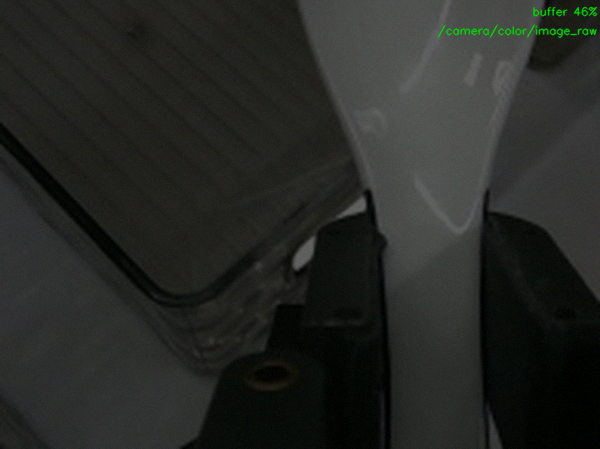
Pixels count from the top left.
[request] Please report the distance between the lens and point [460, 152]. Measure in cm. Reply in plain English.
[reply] Depth: 8.5 centimetres.
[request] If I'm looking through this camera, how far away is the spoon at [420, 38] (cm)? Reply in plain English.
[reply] 8.7 centimetres, roughly.
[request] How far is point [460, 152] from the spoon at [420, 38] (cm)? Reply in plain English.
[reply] roughly 1.6 centimetres
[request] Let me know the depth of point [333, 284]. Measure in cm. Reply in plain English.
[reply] About 8.1 centimetres.
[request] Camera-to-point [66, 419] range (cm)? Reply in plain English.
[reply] Maybe 21.3 centimetres.
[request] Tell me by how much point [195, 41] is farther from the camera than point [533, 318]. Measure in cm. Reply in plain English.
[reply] Estimated 20.5 centimetres.
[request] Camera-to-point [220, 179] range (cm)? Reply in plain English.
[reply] It's 24.9 centimetres away.
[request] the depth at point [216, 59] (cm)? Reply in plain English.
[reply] Roughly 27.4 centimetres.
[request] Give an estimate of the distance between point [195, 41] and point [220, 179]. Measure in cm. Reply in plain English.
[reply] Estimated: 6.6 centimetres.
